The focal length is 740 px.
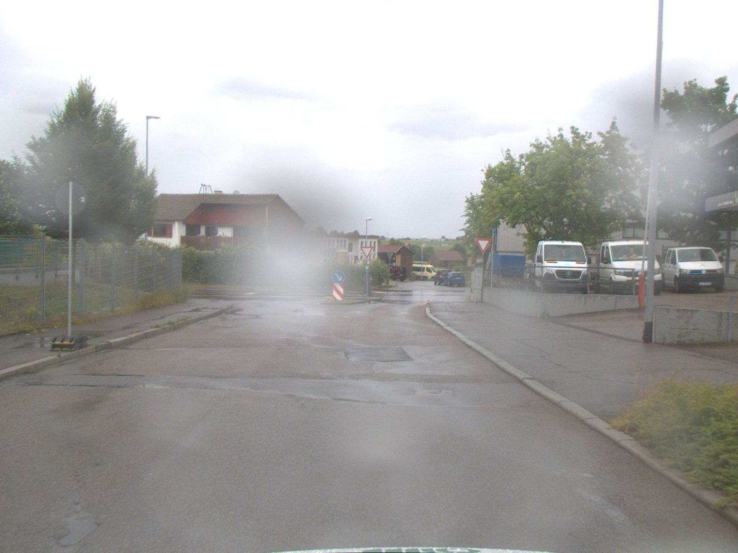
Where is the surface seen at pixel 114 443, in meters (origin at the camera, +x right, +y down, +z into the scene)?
(-2.31, 1.44, 6.80)

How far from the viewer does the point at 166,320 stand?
21.6 metres

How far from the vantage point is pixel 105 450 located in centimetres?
650

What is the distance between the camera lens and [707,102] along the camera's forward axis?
3938cm

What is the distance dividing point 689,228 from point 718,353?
32189 millimetres

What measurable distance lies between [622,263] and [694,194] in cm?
1441

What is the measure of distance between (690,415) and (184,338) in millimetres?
13296

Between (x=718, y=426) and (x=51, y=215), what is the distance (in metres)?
26.2

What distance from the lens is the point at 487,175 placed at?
139 feet

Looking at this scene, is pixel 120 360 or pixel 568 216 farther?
pixel 568 216

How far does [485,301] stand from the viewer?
35.5 metres

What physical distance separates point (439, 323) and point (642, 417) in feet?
52.3

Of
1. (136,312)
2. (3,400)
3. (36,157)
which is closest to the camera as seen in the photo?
(3,400)

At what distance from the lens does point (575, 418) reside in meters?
8.01

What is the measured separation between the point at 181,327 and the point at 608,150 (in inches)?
1105

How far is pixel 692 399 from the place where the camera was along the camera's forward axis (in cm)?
694

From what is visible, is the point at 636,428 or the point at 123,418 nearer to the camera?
the point at 636,428

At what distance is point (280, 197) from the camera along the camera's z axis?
74733 mm

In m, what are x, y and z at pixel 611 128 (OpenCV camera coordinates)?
(12.84, -7.44, 39.12)

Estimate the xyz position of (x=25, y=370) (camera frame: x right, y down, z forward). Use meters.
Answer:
(-5.22, 1.36, 11.43)

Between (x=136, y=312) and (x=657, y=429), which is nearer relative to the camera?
(x=657, y=429)

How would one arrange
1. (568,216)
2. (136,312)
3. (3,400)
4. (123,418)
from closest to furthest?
(123,418)
(3,400)
(136,312)
(568,216)

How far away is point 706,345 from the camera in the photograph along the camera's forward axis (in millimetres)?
14359
